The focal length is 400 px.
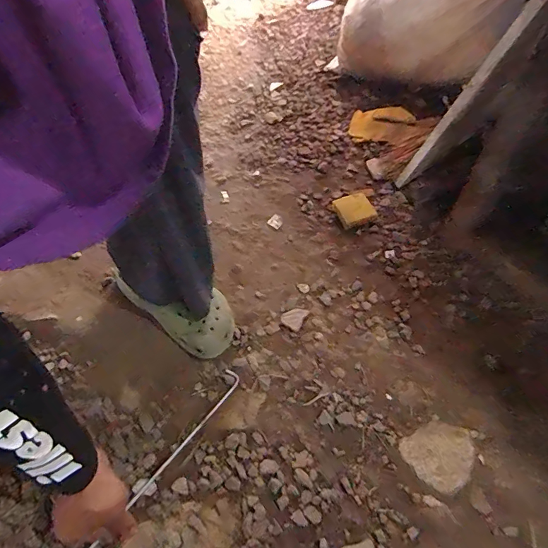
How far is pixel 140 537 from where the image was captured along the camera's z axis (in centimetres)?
55.2

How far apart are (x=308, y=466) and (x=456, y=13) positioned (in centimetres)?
100.1

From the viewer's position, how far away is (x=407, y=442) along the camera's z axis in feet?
2.085

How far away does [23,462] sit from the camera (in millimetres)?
359

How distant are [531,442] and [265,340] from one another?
46.2 cm

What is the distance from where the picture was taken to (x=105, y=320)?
30.45 inches

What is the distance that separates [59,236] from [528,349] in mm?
768

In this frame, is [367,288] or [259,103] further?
[259,103]

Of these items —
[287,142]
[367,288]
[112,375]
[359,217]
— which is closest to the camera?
[112,375]

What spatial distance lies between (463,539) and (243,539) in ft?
1.024

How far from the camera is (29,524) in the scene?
1.879ft

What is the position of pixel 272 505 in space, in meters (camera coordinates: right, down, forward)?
(-0.002, 0.339, 0.583)

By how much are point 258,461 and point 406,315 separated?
381 mm

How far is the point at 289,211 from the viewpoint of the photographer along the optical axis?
3.065 feet

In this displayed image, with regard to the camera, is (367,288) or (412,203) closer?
(367,288)

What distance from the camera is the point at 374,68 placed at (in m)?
1.065

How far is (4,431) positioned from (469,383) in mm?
674

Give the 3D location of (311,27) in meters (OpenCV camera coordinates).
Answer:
(0.132, -0.876, 1.412)

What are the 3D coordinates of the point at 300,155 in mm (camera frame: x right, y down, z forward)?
(68, -306, 1028)

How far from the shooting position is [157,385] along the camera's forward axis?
2.277ft

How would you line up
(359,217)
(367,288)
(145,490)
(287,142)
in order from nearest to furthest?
(145,490) → (367,288) → (359,217) → (287,142)

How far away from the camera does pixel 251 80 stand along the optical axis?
1250 mm

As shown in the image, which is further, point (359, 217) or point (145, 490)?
point (359, 217)
